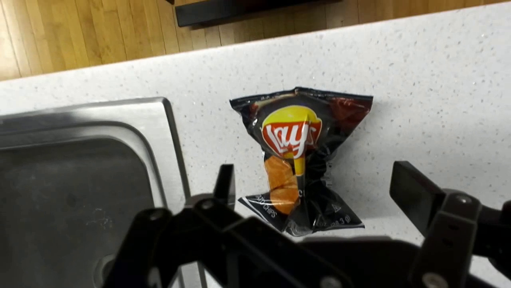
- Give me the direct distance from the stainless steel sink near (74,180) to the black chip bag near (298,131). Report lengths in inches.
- 17.8 in
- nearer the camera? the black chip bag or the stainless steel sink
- the black chip bag
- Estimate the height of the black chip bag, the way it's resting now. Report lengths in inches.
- 2.6 in
